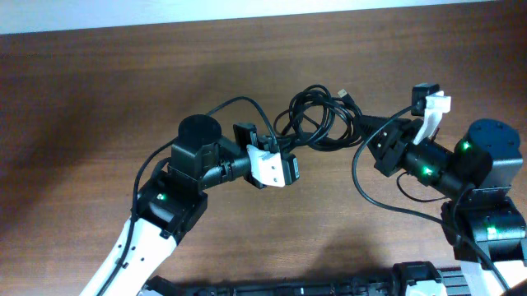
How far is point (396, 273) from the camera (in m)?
0.713
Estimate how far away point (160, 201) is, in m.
0.495
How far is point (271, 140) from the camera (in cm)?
57.8
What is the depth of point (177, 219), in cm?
48.5
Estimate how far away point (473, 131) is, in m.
0.454
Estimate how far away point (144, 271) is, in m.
0.464
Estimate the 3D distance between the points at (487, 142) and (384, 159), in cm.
14.3
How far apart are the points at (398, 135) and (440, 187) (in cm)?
9.2
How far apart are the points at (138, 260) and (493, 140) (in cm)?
44.9
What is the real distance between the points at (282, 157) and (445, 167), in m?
0.235
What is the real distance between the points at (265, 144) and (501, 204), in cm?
32.8
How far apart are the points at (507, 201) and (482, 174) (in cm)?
7.4
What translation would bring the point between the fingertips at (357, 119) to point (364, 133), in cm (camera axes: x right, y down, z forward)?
0.7, 2.3, -1.2
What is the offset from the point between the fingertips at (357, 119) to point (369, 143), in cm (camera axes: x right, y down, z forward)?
1.3, 3.9, -1.9
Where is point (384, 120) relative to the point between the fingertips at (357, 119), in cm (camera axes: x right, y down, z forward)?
3.2, 0.4, -3.6
